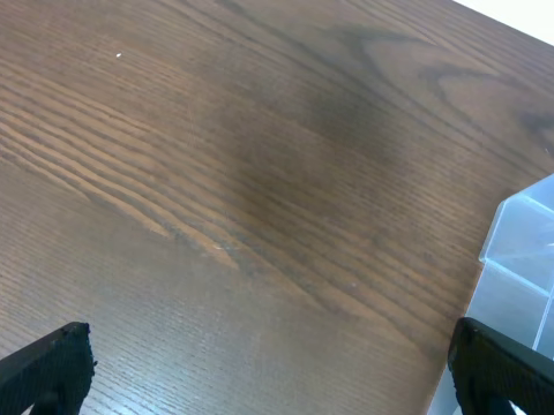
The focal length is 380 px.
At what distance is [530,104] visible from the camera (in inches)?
14.93

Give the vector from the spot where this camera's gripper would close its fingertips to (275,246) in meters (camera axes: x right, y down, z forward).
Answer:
(0.003, -0.002, 0.216)

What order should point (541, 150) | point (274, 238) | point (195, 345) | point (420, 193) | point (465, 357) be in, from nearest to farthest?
point (465, 357)
point (195, 345)
point (274, 238)
point (420, 193)
point (541, 150)

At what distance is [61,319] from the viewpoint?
276mm

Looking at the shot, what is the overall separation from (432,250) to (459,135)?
0.384 ft

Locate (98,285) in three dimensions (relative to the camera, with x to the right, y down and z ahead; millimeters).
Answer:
(-139, 61, 285)

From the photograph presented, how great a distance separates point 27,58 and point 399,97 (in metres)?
0.343

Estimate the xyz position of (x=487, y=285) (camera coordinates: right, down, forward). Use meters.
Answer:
(0.181, 0.067, 0.327)

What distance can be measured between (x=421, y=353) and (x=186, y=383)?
0.188 meters

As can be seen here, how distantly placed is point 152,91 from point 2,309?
212mm

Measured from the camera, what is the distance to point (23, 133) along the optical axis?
12.03 inches

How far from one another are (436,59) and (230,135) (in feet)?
0.732

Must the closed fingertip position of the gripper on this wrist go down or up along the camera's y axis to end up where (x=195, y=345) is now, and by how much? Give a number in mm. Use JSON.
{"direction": "down", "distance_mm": 72}

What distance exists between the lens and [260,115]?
0.338 m

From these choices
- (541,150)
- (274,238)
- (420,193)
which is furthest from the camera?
(541,150)

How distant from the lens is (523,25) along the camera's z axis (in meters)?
0.394

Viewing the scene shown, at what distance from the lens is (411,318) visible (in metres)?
0.312

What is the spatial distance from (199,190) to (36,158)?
0.137 metres

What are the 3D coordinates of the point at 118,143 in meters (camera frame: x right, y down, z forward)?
(-0.136, -0.055, 0.315)

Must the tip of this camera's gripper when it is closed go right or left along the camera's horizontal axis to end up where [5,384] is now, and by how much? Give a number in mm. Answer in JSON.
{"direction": "left", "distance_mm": 43}

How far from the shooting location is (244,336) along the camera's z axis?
0.291 meters

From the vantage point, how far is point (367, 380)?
29.5 cm

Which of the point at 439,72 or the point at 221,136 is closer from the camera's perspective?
the point at 221,136

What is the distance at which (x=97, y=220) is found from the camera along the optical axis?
0.974 feet

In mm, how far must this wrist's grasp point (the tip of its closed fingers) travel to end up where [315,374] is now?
221

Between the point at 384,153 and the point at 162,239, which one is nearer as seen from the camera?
the point at 162,239

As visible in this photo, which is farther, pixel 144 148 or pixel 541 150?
pixel 541 150
